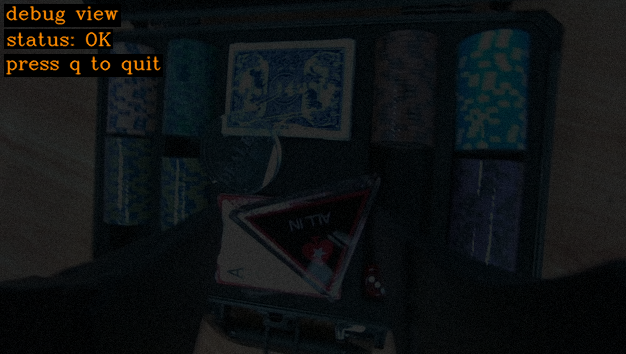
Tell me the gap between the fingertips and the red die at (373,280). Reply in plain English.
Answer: Distance from the fingertips to the red die at (373,280): 9.9 cm.
